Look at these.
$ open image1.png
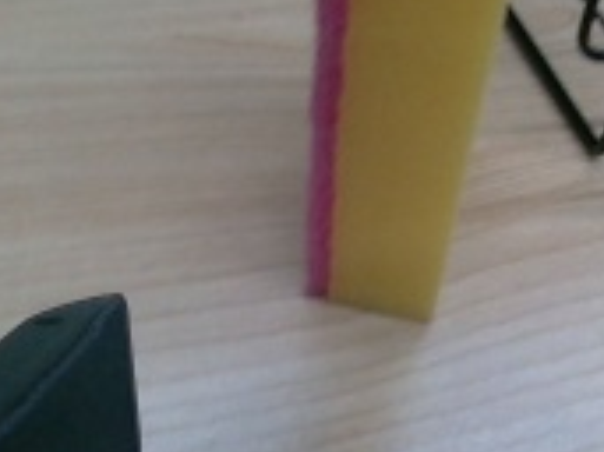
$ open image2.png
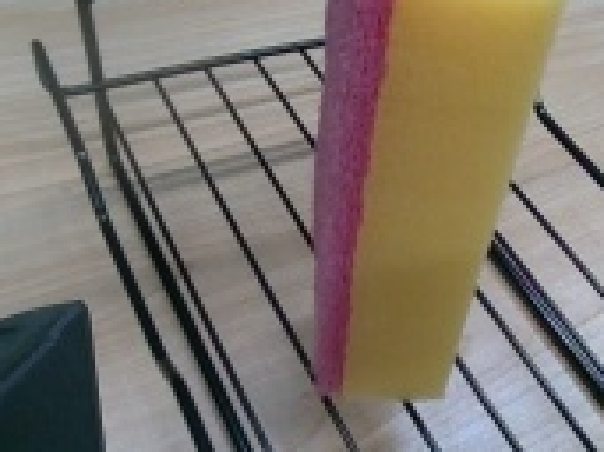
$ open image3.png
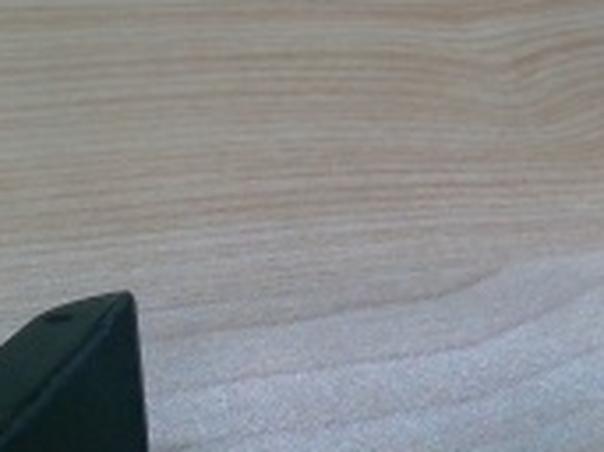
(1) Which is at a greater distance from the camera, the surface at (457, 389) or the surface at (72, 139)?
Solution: the surface at (72, 139)
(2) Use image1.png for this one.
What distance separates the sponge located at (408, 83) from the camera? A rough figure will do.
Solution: 13 cm
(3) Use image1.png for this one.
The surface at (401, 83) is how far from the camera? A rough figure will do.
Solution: 13 cm
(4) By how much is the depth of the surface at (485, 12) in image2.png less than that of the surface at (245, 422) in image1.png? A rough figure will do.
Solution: 6 cm
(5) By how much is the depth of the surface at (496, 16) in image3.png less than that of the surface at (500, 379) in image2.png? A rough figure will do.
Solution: 6 cm
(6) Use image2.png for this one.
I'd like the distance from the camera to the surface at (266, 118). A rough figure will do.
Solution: 31 cm
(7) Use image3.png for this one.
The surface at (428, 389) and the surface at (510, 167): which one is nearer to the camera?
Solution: the surface at (428, 389)
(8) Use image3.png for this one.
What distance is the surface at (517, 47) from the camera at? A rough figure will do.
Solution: 16 cm
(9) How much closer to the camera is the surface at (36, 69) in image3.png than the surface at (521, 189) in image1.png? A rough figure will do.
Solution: 6 cm
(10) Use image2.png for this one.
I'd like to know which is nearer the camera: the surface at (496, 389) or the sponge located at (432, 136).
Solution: the sponge located at (432, 136)
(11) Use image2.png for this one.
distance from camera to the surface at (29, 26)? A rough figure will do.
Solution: 34 cm
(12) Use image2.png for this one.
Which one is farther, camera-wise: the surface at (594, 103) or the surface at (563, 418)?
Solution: the surface at (594, 103)
